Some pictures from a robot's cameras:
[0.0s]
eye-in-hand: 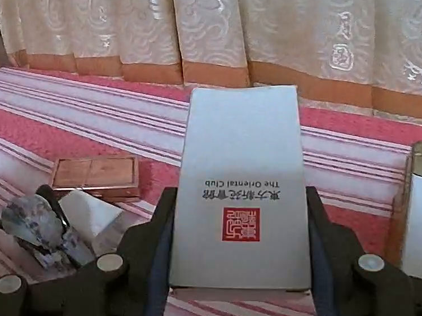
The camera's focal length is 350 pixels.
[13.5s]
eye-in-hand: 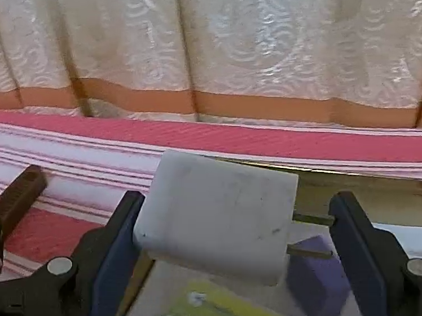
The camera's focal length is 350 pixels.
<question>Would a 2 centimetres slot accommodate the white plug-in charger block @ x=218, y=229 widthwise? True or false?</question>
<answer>False</answer>
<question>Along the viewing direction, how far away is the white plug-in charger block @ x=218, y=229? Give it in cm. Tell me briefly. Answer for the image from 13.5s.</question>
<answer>Close to 9.9 centimetres.</answer>
